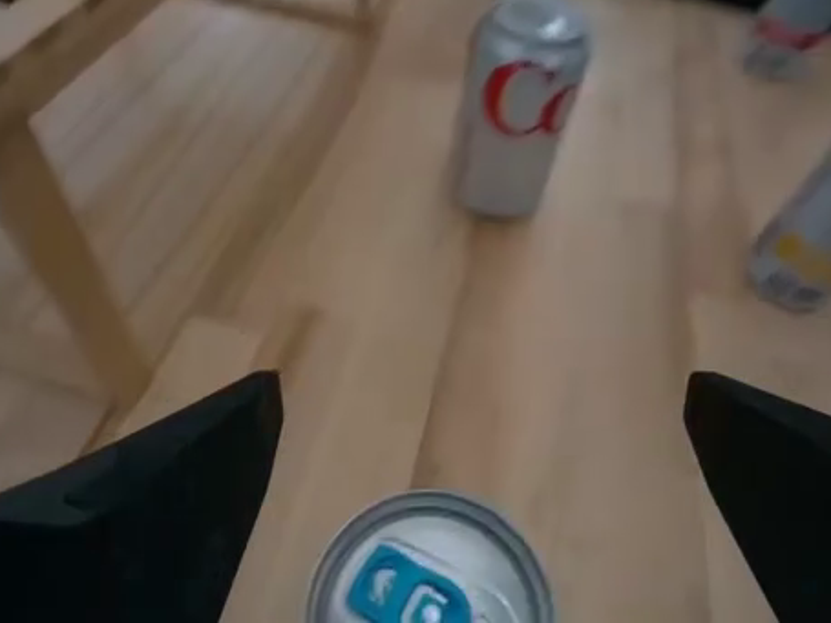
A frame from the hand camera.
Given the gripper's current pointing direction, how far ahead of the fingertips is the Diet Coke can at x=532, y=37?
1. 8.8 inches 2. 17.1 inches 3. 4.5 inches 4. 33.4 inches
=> 1
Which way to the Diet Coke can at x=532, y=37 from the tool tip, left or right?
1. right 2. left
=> 1
